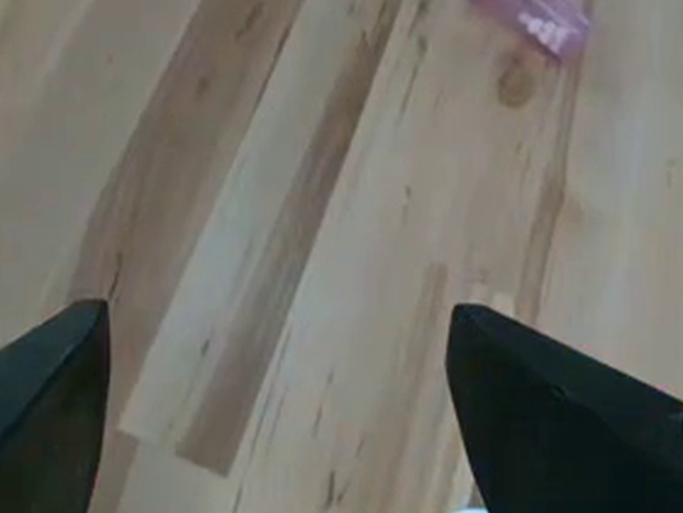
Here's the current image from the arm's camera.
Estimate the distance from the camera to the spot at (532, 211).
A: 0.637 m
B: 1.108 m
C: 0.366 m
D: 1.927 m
C: 0.366 m

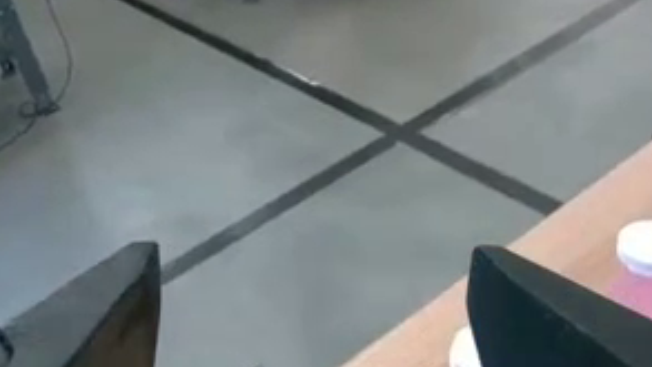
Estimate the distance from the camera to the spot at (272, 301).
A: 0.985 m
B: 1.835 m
B: 1.835 m

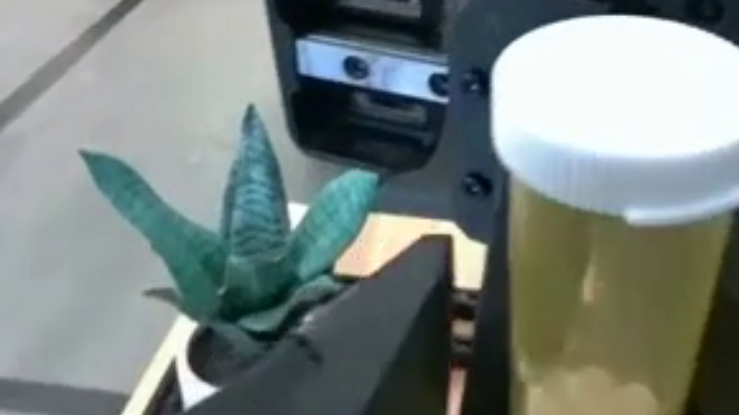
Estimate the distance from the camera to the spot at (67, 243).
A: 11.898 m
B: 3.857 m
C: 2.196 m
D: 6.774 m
C: 2.196 m

